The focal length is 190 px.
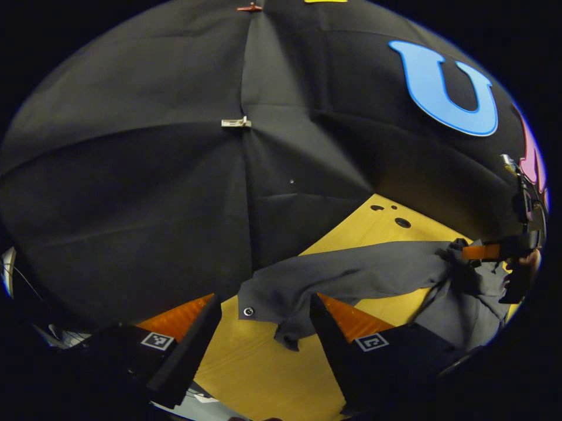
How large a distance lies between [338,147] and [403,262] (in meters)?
0.425

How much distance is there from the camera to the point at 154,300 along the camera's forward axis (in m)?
0.420

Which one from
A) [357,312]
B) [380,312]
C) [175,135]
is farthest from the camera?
[175,135]

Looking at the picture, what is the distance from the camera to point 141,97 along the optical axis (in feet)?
0.907

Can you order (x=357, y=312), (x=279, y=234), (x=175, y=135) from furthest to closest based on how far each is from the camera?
(x=279, y=234)
(x=175, y=135)
(x=357, y=312)

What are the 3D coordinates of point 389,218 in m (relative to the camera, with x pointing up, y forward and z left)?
(-0.025, 0.467, -0.306)

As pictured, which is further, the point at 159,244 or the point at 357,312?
the point at 159,244

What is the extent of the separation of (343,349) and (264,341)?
15.8 centimetres

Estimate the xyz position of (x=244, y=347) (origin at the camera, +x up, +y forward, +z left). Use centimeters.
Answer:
(-19.0, 16.7, 4.1)

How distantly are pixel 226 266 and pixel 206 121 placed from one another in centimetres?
52.6

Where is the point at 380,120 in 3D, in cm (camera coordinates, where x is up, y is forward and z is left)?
(28.2, 41.1, -28.1)

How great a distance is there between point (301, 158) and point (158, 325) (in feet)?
1.887

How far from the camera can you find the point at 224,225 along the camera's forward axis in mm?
557

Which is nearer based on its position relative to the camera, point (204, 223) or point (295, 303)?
point (295, 303)

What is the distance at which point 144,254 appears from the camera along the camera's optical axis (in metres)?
0.393

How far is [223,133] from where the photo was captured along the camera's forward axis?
47.2cm

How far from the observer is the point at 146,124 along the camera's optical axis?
0.317m

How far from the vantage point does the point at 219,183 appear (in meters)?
0.511

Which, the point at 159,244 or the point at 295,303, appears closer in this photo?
the point at 295,303

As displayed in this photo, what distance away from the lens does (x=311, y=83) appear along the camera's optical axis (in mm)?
463

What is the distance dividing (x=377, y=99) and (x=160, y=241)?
0.739 m

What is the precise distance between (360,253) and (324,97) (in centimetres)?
50.7

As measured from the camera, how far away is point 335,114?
0.488 meters
